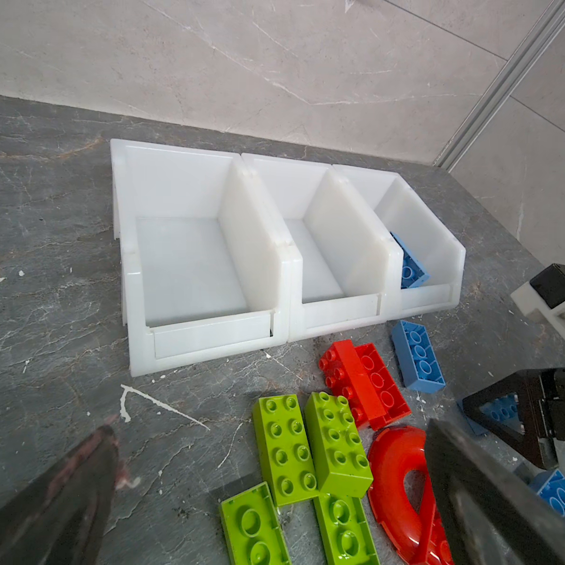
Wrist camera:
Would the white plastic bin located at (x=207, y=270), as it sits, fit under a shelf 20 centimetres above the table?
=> yes
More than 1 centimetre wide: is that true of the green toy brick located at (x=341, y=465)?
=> yes
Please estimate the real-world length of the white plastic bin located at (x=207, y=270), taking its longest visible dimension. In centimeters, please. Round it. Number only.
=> 18
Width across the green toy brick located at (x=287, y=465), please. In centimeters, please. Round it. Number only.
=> 4
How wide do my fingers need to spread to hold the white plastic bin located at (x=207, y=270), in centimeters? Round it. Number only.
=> 12
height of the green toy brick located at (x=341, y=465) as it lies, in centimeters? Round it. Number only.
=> 4
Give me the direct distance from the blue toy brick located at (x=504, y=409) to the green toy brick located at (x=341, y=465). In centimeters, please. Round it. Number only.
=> 21
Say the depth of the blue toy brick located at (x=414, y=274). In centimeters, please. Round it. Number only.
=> 37
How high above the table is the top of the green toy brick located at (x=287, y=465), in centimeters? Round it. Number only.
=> 2
